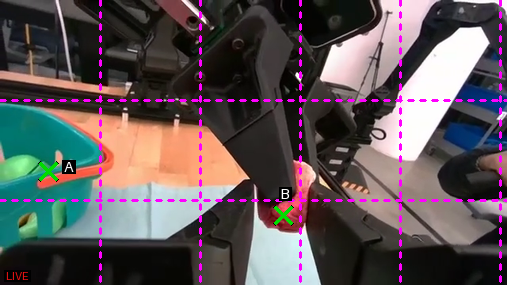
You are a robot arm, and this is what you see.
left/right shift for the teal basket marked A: 7.4 inches left
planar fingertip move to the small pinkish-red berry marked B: 0.1 inches right / 0.3 inches down
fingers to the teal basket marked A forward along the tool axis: 3.9 inches
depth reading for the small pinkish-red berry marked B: 4.2 inches
